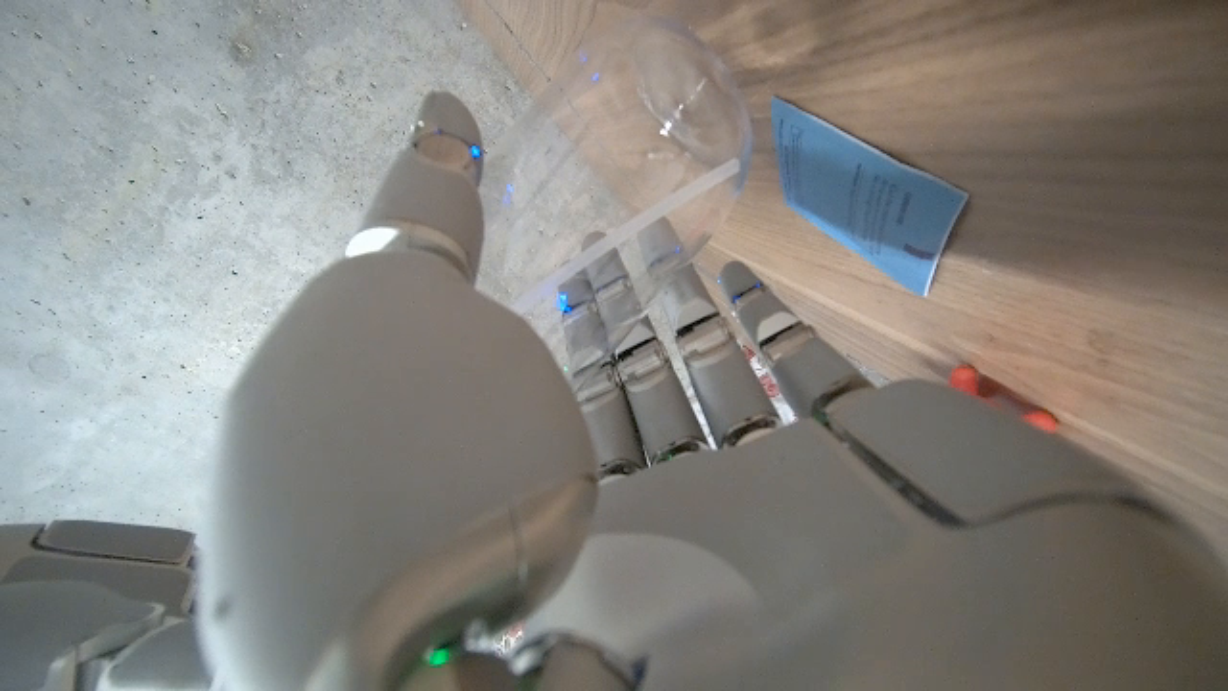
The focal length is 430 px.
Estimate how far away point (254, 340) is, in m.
0.73
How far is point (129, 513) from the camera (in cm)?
79.9
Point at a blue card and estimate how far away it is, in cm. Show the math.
Location: (879, 204)
Edge pixels: (777, 160), (943, 244)
Size in pixels = sqrt((943 - 777)^2 + (244 - 160)^2) = 186 px
Actual size: about 7.4 cm
Distance = focal length * actual size / size in pixels = 430 * 7.4 / 186 = 17.1 cm
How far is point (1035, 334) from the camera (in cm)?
14.8
